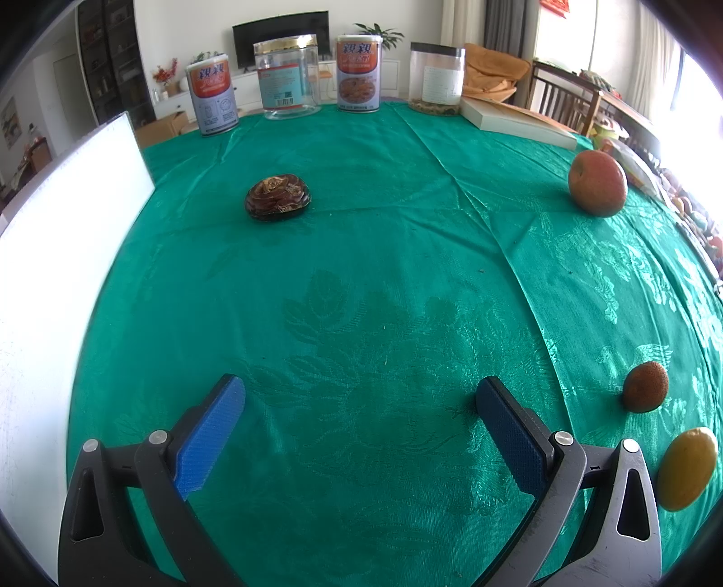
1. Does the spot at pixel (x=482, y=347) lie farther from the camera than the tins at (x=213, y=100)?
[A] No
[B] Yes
[A]
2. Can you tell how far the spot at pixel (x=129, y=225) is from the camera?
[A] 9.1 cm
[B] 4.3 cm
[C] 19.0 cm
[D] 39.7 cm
[C]
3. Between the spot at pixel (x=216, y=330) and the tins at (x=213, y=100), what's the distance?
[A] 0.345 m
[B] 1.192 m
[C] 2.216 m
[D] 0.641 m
[A]
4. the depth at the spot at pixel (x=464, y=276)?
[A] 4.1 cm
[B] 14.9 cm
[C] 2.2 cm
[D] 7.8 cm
[B]
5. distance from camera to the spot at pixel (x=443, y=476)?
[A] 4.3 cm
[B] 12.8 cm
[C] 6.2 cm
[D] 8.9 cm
[D]
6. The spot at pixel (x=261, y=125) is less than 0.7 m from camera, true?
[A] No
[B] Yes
[B]
